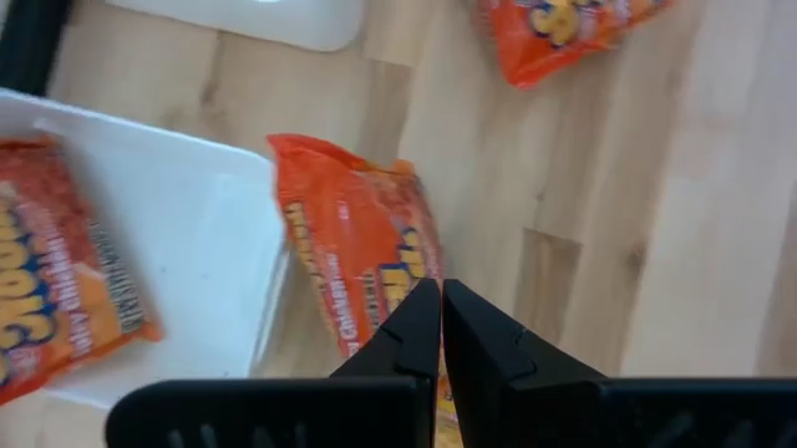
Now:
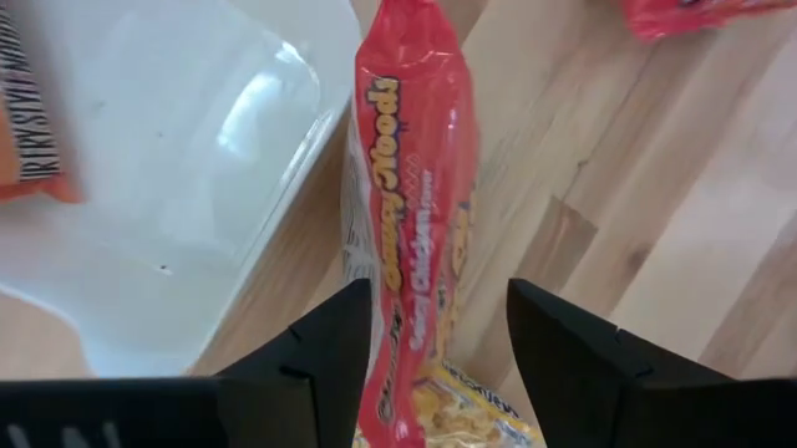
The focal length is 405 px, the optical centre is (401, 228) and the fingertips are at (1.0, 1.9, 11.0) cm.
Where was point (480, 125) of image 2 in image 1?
[429, 198]
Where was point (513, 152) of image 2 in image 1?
[474, 206]
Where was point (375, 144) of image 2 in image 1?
[296, 247]
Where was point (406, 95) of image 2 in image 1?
[308, 208]
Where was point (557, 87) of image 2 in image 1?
[491, 143]
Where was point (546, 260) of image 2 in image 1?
[540, 286]
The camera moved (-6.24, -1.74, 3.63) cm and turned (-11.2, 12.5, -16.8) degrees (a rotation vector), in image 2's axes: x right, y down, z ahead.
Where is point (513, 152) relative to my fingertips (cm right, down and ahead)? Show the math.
Same point in image 1: (474, 206)
Lens distortion: small
Without the rotation = (474, 206) rotated by (11.2, -12.5, 16.8) degrees = (402, 136)
Disparity in x = 402 - 513 = -111 px
Pixels from centre = 402 - 401 = 1 px
Depth = (focal length × move right - pixels from centre × move ahead) / disparity = (405 × (-6.24) - 1 × 3.63) / (-111) = (-2527.2 - 3.63) / (-111) = -2530.83 / (-111) = 22.8 cm
Right of the camera = (x - centre x) × depth / focal length = (513 - 401) × 22.8 / 405 = 6.3 cm
Down from the camera = (y - centre y) × depth / focal length = (152 - 228) × 22.8 / 405 = -4.3 cm
Offset = (right, down, depth) - fingertips = (6.3, -4.3, 22.8) - (1.0, 1.9, 11.0) = (5.3, -6.2, 11.8) cm
Between the fingers? no
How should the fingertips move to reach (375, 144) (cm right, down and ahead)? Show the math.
Same point in image 1: (296, 247)
Lens distortion: small
Without the rotation = (296, 247) rotated by (11.2, -12.5, 16.8) degrees = (204, 118)
Disparity in x = 204 - 375 = -171 px
Pixels from centre = 204 - 401 = -197 px
Depth = (focal length × move right - pixels from centre × move ahead) / disparity = (405 × (-6.24) - (-197) × 3.63) / (-171) = (-2527.2 - (-715.11)) / (-171) = -1812.09 / (-171) = 10.6 cm
Right of the camera = (x - centre x) × depth / focal length = (375 - 401) × 10.6 / 405 = -0.7 cm
Down from the camera = (y - centre y) × depth / focal length = (144 - 228) × 10.6 / 405 = -2.2 cm
Offset = (right, down, depth) - fingertips = (-0.7, -2.2, 10.6) - (1.0, 1.9, 11.0) = (-1.7, -4.1, -0.4) cm
Between the fingers? no
